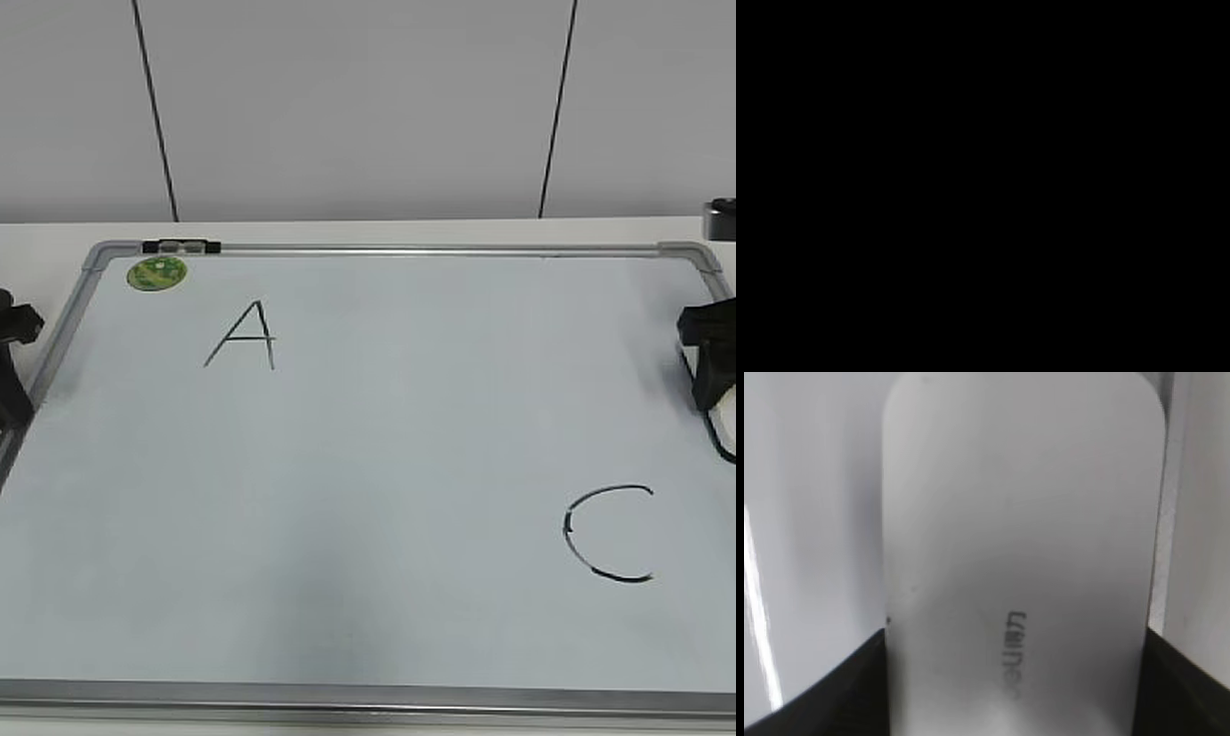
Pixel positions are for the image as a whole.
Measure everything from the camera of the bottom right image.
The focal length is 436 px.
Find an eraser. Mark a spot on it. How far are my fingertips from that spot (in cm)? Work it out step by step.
Where the fingertips would meet: pixel (1010, 655), depth ≈ 12.1 cm
Eraser: pixel (1021, 570), depth ≈ 9.8 cm
Ahead = object depth − fingertip depth = 9.8 − 12.1 = -2.3 cm
Right of the fingertips ≈ 0.3 cm
Down from the fingertips ≈ -2.4 cm
Distance = √(ahead² + right² + down²) = √((-2.3)² + 0.3² + (-2.4)²) = 3.3 cm
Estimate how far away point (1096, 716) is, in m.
0.11
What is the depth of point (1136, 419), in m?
0.10
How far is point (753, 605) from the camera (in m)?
0.14
